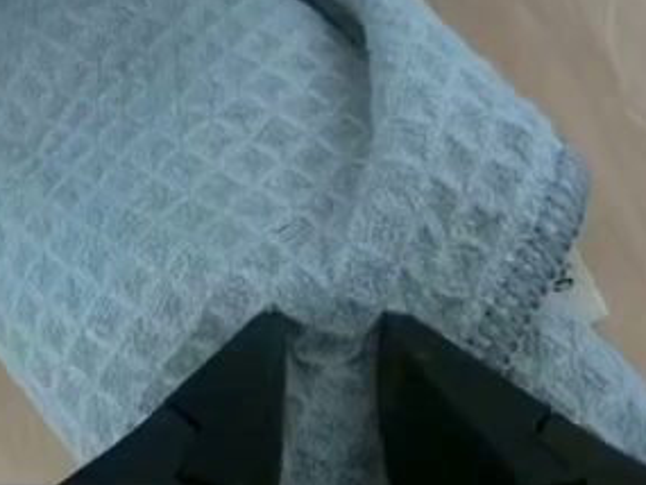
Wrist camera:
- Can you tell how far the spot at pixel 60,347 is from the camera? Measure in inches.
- It's roughly 4.6 in from the lens.
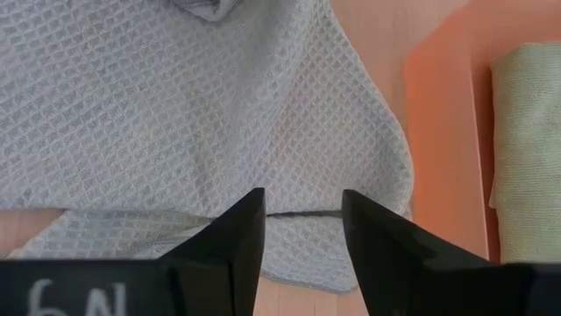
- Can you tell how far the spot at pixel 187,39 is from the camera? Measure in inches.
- It's roughly 7.7 in from the lens.
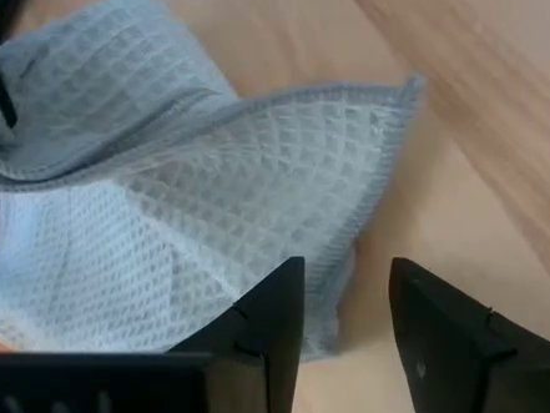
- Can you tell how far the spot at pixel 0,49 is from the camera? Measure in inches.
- It's roughly 6.2 in from the lens.
